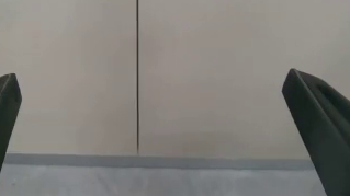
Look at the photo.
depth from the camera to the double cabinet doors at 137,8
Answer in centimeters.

approx. 45.6 centimeters

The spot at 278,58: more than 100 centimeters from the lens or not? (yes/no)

no

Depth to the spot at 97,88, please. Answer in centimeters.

approx. 53.8 centimeters

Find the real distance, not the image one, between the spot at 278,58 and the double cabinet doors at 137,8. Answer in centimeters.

approx. 21.9 centimeters

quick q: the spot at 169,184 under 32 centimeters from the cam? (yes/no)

no

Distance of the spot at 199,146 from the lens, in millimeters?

approx. 656 millimeters

